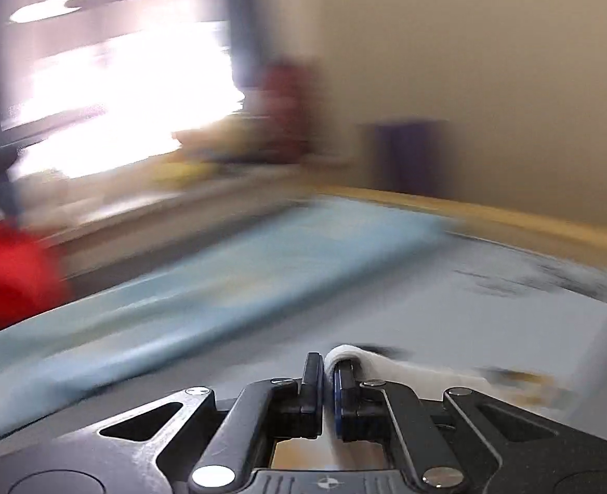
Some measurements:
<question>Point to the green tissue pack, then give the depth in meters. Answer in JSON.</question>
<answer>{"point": null, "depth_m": null}</answer>
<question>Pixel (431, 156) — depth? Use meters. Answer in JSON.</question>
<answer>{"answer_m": 1.174}</answer>
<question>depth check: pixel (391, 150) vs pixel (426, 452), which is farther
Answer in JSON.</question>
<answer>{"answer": "pixel (391, 150)"}</answer>
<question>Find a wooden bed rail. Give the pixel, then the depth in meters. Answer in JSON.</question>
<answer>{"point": [566, 231], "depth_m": 0.551}</answer>
